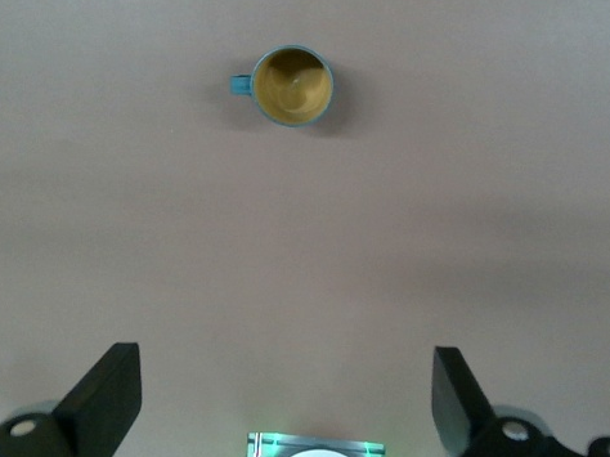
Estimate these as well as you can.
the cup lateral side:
Left.
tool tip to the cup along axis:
43.3 cm.
